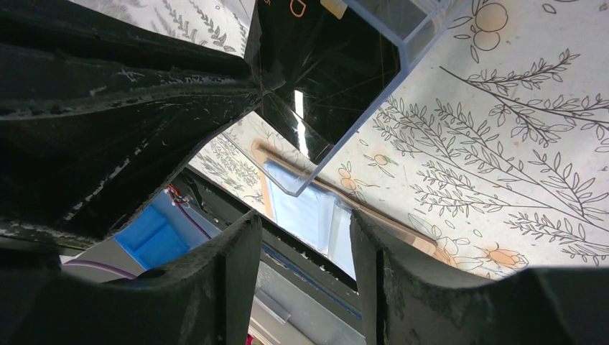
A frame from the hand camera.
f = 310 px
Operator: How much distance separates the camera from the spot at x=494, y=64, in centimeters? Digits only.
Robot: 11.6
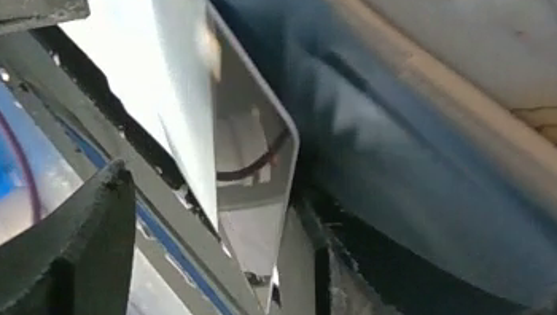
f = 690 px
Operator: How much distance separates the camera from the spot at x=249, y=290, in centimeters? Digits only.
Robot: 24.9
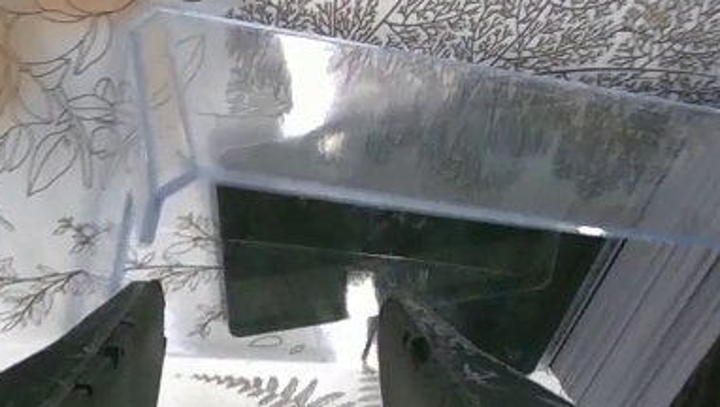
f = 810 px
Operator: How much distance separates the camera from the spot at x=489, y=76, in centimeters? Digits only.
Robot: 18.3
